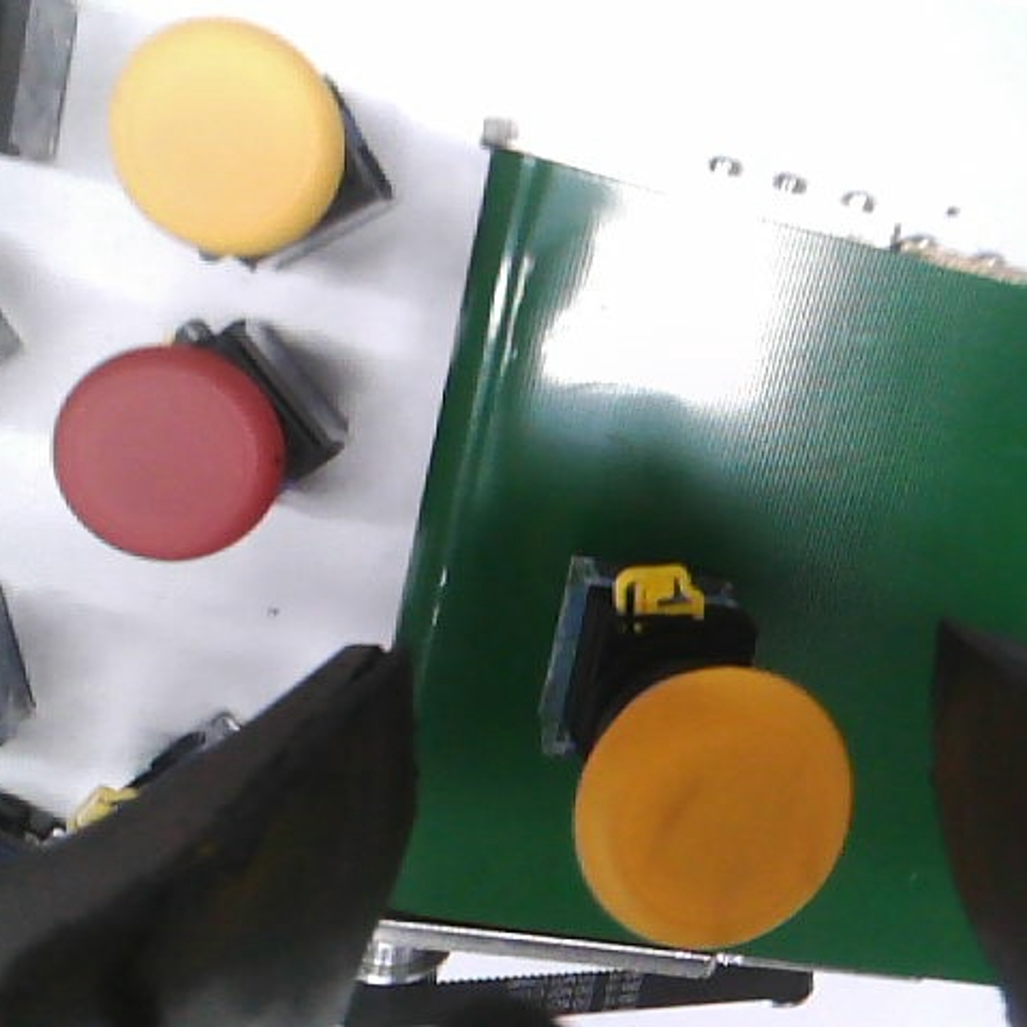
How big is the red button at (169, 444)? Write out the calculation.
Actual span ≈ 3.8 cm
Edges: (169, 347), (169, 559)
Span in the image = 559 - 347 = 212 px
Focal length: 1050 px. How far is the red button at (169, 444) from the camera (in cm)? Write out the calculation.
Distance from the camera = focal length · actual span / span in the image = 1050 · 3.8 / 212 = 18.8 cm
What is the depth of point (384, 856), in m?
0.109
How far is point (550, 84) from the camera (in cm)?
25.6
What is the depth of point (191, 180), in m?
0.182
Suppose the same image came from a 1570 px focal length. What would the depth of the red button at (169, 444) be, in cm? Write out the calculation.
Distance from the camera = focal length · actual span / span in the image = 1570 · 3.8 / 212 = 28.1 cm
